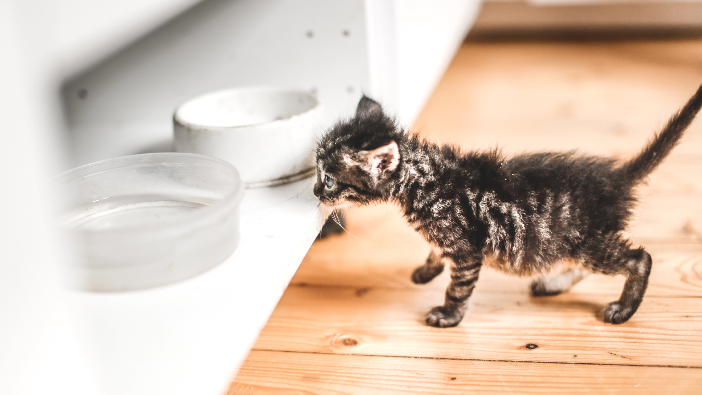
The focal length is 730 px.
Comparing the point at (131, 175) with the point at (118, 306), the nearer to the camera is the point at (118, 306).
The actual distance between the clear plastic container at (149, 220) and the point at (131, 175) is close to 0.044 metres.
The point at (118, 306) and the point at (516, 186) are 0.290 metres apart.
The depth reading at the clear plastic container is 0.518 metres.
